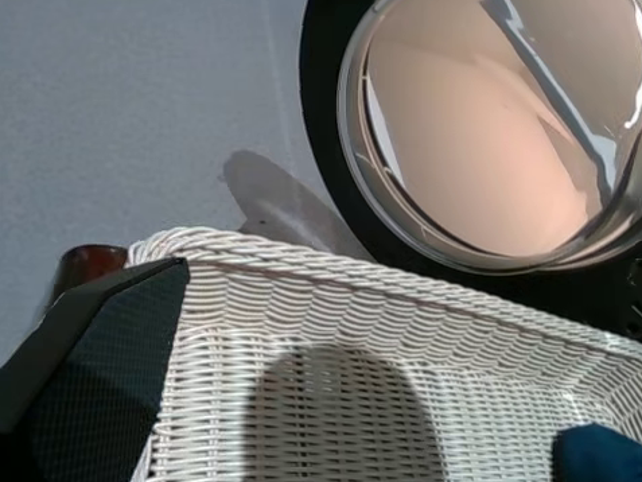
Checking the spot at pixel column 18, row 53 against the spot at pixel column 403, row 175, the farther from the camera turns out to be the spot at pixel column 18, row 53.
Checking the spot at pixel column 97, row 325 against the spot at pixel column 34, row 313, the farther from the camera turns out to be the spot at pixel column 34, row 313.
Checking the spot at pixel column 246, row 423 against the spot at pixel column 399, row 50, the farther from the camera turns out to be the spot at pixel column 399, row 50.
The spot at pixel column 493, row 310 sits 36 cm from the camera.
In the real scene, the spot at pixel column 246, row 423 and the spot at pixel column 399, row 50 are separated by 28 cm, point to point.
